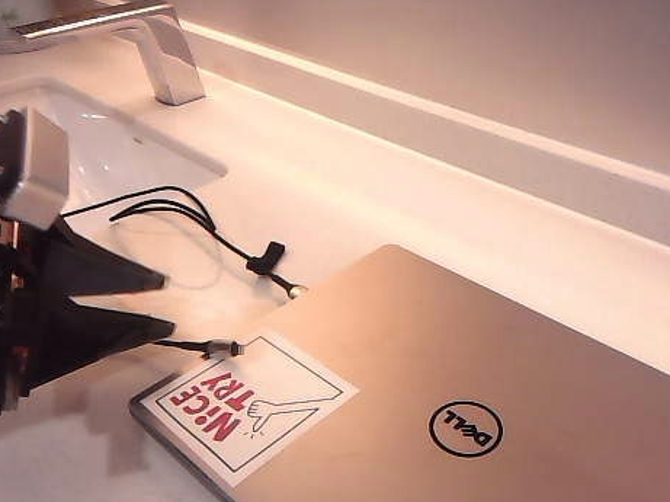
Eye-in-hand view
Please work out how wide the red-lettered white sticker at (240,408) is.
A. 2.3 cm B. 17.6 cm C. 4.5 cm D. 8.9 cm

D

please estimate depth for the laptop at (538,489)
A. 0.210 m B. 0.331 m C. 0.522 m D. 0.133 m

B

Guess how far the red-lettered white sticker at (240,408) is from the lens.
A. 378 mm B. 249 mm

A

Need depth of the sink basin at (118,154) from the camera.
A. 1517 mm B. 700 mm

B

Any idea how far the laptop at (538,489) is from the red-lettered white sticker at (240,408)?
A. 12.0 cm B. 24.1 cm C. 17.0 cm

C

